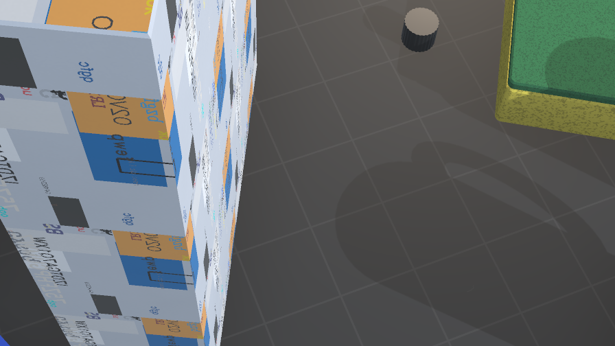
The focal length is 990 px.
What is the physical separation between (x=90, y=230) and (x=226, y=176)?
125 mm

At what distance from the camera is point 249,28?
18.93 inches

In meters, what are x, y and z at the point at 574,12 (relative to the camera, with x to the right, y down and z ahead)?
(0.145, -0.087, 0.535)

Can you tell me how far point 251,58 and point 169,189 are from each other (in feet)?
0.80

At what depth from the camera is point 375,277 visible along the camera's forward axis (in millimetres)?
500

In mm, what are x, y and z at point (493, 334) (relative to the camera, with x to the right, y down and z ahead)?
(92, 80, 488)

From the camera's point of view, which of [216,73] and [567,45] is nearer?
[216,73]

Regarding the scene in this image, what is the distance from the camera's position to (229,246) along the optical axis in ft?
1.58

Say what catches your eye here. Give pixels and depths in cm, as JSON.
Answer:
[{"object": "cap", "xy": [419, 29], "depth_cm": 55.4}]

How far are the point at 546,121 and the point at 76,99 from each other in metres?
0.35

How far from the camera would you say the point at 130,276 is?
34.0 centimetres

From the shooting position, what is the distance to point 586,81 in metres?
0.51

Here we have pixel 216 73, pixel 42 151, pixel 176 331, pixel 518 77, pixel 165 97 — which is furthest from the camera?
pixel 518 77

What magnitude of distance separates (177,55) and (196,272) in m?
0.11

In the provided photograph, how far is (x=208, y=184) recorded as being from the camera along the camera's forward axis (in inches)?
14.12

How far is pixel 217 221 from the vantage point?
409 mm

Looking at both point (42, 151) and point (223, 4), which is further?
point (223, 4)

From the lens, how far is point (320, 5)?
0.58 meters
